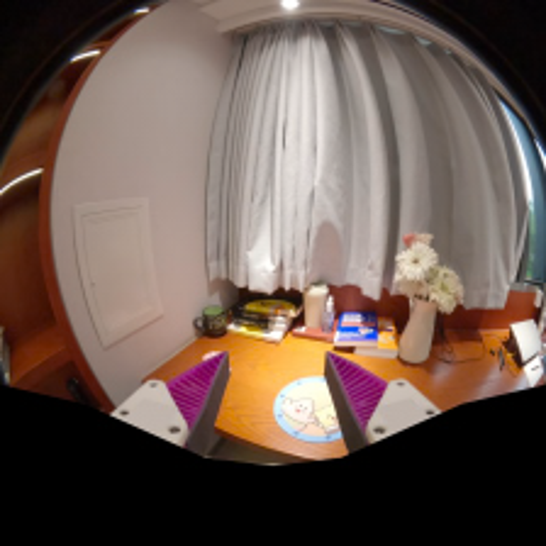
pixel (x=301, y=106) depth: 536 mm
straight-line distance pixel (x=301, y=106) to pixel (x=444, y=213): 611 mm
d_depth(pixel (x=349, y=137), pixel (x=130, y=130)): 246 mm
pixel (x=145, y=396) depth (from camera): 77 mm
front-most of pixel (x=444, y=213), pixel (x=327, y=442): pixel (x=327, y=442)
